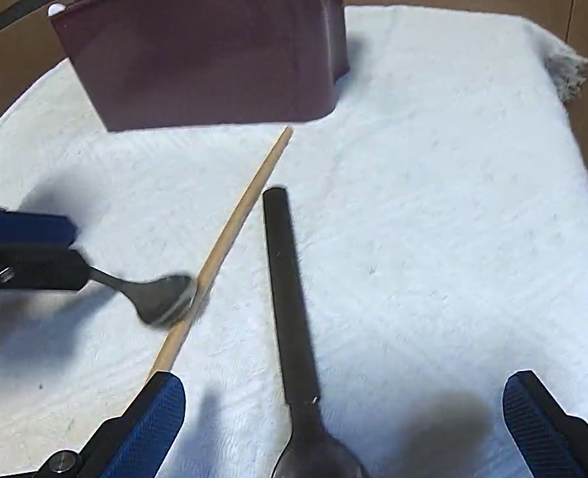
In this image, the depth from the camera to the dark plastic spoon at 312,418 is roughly 11.9cm.
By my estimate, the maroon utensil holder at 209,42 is 19.7cm from the camera.
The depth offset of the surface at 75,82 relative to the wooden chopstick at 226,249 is 20.6cm.
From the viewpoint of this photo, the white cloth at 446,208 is 16.7cm away.
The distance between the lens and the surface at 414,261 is 15.3cm.
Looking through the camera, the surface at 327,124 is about 22.3cm away.
